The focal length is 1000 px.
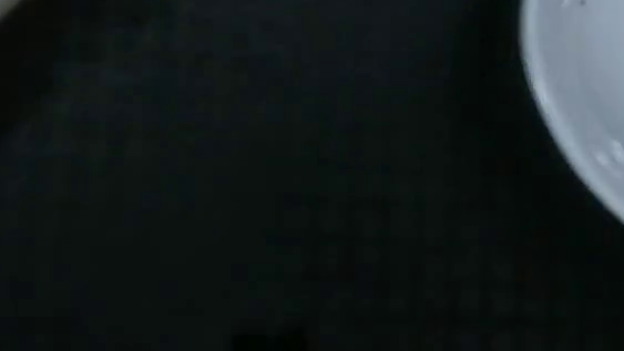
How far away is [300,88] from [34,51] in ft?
0.250

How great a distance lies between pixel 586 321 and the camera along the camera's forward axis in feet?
1.023

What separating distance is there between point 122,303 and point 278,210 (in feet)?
0.168

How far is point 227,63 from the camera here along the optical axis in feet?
0.920

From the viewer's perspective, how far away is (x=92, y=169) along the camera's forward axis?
261 mm

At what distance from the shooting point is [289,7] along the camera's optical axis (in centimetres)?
29.0

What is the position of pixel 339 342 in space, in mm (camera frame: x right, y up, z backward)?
(7, -46, -281)

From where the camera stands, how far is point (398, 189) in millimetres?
295

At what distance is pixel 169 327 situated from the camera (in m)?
0.263

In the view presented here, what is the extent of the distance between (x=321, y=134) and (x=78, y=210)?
0.243 feet

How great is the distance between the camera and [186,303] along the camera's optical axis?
0.871 ft

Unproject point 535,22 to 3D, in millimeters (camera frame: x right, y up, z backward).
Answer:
(60, 41, -281)

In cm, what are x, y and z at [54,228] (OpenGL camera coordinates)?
(-6.7, -1.4, -25.5)

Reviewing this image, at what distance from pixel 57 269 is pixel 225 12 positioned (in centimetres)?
8.7

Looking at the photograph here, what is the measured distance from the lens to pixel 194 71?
276 millimetres

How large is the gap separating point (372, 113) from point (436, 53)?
0.029 metres

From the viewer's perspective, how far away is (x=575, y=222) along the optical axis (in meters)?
0.315

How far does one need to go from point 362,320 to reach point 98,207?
0.081 meters
